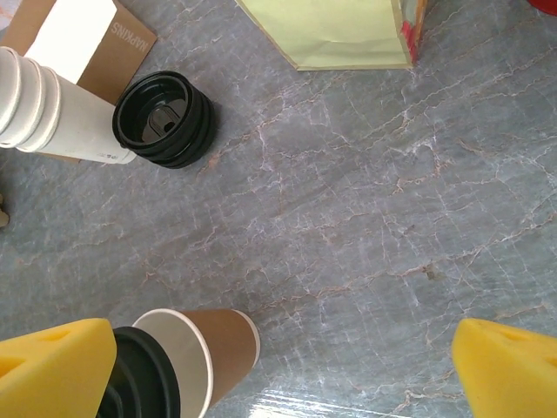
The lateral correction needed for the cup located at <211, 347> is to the left.
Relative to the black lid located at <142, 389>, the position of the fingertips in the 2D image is higher.
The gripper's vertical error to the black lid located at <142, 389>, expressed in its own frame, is 11 cm down.
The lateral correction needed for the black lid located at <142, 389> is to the left.
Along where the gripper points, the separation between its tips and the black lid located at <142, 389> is 6 cm.
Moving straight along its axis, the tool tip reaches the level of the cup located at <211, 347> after 10 cm.
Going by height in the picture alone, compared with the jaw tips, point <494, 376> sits lower.
